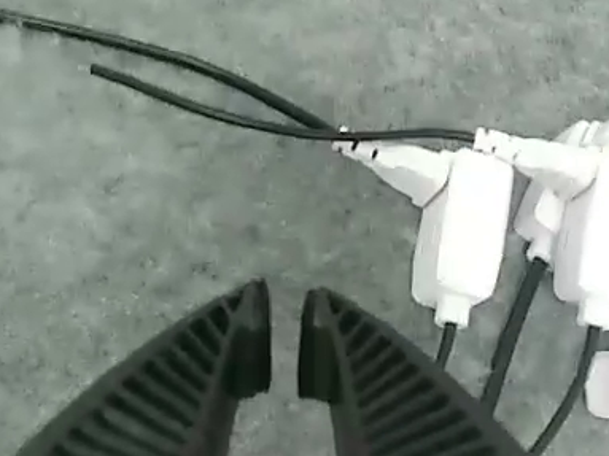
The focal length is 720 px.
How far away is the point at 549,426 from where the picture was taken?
235 mm

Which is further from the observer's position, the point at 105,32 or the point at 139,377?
the point at 105,32

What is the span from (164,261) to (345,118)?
0.082 meters

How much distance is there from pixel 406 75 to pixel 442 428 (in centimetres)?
19.1

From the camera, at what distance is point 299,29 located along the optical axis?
0.854 feet

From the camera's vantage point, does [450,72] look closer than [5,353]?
No

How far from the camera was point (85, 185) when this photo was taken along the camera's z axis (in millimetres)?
225

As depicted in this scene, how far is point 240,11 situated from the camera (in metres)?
0.257

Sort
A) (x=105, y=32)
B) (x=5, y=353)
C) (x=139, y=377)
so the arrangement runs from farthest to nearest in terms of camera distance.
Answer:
1. (x=105, y=32)
2. (x=5, y=353)
3. (x=139, y=377)

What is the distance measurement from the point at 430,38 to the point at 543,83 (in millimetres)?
48

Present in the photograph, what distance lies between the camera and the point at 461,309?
22.6 cm

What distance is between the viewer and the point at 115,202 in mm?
226

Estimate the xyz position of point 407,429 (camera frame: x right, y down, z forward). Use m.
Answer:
(0.013, 0.026, 0.095)

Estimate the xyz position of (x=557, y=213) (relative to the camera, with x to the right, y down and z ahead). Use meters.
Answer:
(0.086, -0.005, 0.245)

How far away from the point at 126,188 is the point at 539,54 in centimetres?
16.9

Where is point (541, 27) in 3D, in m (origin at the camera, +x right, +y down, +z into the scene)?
(0.096, -0.081, 0.286)

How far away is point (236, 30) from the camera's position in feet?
0.833

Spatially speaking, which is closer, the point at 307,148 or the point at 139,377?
the point at 139,377

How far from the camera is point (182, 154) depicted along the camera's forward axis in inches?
9.29

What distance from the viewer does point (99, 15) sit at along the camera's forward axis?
0.243 m

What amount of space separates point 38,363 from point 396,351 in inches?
5.23

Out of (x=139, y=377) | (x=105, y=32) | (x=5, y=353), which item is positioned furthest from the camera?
(x=105, y=32)

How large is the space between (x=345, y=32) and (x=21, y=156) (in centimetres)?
12.2
